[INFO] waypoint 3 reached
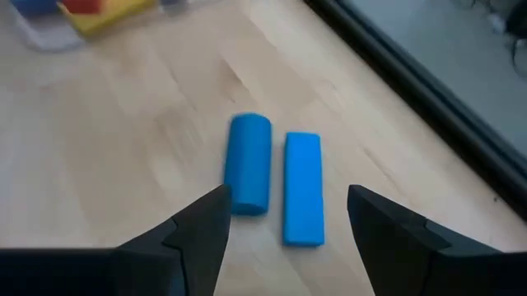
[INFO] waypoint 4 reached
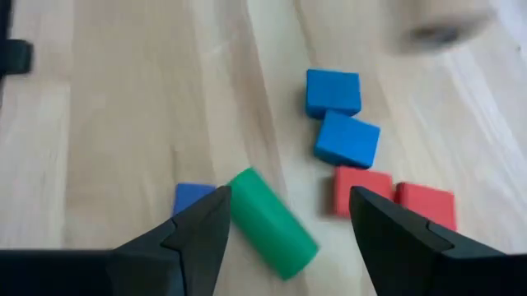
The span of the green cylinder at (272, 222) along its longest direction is 6.2 centimetres.
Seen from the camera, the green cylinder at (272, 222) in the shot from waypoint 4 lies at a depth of 14.8 centimetres.
